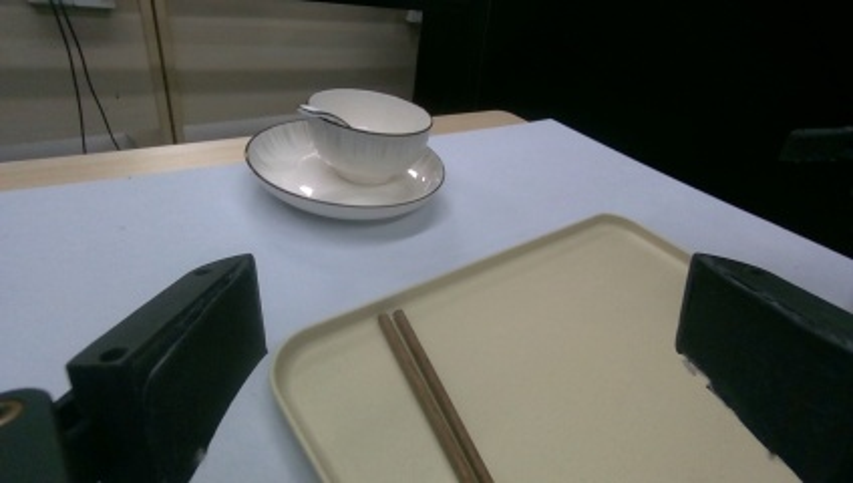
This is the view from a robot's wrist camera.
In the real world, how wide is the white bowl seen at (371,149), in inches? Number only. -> 3.9
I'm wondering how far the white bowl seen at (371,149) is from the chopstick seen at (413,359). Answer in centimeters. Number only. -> 18.3
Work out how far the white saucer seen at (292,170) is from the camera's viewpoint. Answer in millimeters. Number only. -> 412
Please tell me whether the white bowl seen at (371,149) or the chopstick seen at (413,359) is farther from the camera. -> white bowl
